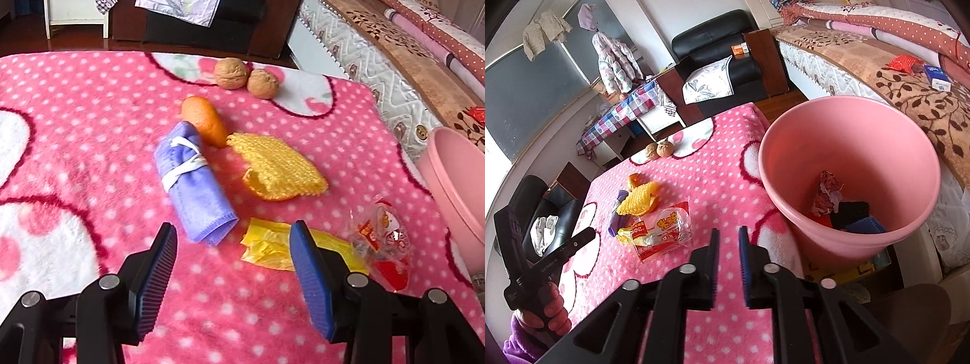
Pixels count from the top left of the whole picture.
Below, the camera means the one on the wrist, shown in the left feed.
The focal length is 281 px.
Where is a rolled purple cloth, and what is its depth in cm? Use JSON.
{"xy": [192, 186], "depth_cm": 18.0}
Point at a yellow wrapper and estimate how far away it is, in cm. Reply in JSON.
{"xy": [269, 245], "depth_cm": 16.6}
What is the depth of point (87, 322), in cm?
5.6
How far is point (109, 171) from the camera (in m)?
0.200
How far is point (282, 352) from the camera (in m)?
0.140
